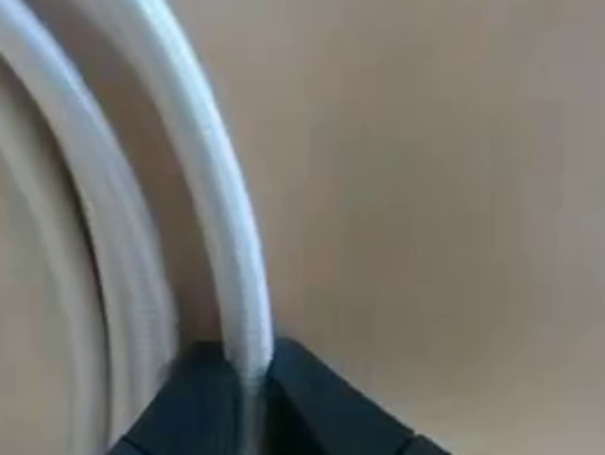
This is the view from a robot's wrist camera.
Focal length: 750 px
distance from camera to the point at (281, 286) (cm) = 10.6
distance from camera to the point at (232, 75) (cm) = 10.0
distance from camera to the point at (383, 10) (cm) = 9.8
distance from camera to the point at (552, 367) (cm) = 10.6
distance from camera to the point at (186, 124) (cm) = 9.8
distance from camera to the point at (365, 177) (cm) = 10.2
